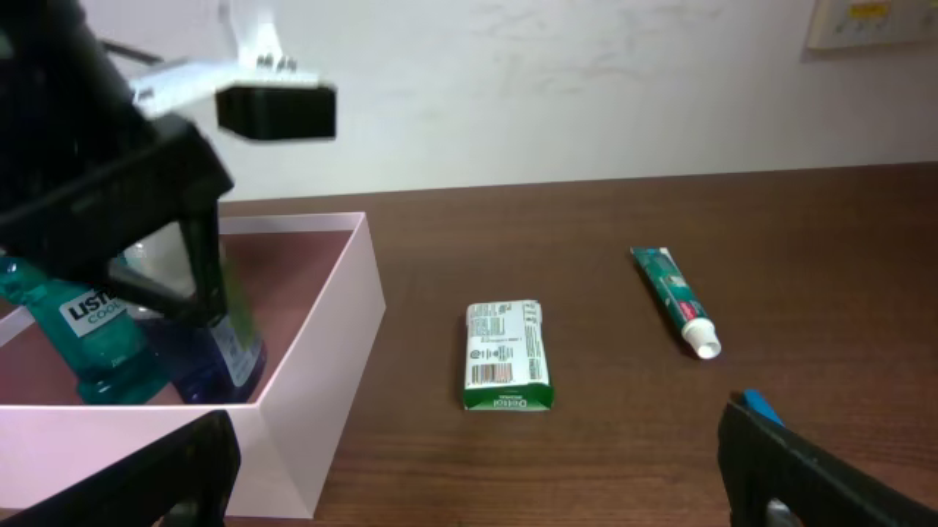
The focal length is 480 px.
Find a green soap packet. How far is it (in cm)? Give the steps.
Pixel: (506, 359)
Edge pixels: (466, 355), (544, 355)
Apparent span = 544 − 466 = 78 px
Actual span ≈ 5.1 cm
Depth = focal length × actual span / apparent span = 480 × 5.1 / 78 = 31.4 cm
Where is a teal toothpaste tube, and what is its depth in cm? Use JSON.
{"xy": [652, 256], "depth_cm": 42.0}
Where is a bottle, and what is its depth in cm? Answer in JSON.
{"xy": [82, 319], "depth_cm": 29.9}
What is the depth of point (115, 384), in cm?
32.5
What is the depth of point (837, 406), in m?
0.290
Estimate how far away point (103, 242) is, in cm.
16.5
